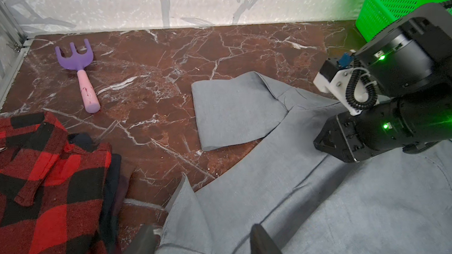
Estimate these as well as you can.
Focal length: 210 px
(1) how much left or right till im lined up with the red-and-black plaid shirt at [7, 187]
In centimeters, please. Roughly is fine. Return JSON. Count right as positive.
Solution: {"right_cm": -23}
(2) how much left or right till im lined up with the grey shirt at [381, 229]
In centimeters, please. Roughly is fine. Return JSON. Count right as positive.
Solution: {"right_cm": 27}
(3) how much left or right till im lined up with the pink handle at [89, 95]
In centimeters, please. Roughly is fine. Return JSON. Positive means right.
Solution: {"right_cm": -21}
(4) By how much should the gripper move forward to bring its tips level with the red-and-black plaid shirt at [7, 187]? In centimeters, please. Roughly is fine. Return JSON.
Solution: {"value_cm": 12}
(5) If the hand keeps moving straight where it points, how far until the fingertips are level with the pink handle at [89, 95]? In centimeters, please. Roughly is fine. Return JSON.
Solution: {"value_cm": 31}
